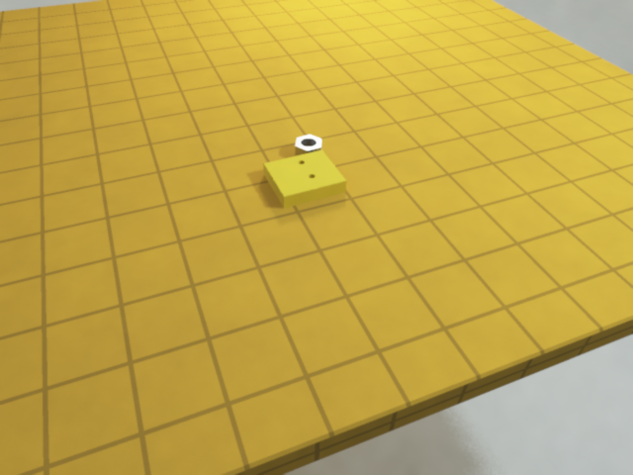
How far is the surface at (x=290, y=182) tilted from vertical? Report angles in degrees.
90
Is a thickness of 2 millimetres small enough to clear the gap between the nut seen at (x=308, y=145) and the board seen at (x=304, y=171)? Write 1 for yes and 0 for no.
1
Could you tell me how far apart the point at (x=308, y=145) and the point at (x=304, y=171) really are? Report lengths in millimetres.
60
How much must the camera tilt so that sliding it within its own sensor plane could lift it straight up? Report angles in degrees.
43
